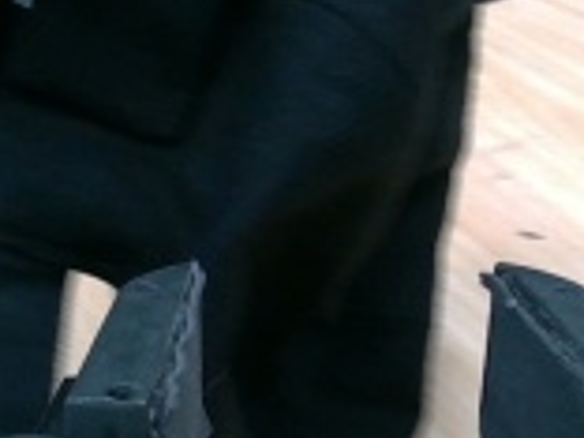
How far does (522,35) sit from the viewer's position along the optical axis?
0.511 meters

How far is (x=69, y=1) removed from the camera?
0.146m

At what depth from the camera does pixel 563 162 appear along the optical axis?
1.283 feet

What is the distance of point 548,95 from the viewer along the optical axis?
44.7cm

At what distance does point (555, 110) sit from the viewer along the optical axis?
433 mm
